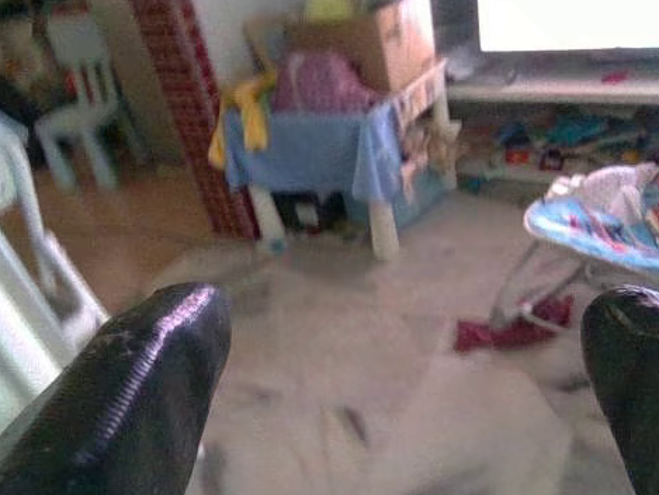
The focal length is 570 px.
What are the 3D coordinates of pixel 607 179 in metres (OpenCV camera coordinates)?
(0.602, -0.147, 1.206)

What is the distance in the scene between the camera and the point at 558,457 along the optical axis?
958 millimetres

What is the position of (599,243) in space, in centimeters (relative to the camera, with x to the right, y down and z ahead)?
(44.4, -0.6, 91.4)

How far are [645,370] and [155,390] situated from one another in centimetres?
6.7

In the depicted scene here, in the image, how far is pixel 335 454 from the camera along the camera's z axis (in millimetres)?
1088

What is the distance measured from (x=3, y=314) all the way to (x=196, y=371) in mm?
619

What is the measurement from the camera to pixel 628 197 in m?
1.237

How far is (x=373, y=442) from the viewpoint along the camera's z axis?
1091 millimetres

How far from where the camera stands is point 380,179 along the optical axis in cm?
143.6

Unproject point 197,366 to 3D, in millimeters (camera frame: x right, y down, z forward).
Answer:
(-19, 17, 84)

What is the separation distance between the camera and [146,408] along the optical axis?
0.069 m

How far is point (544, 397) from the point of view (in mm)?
1071

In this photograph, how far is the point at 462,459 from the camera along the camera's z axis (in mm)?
1005

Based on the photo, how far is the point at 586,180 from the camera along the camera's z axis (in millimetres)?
1168
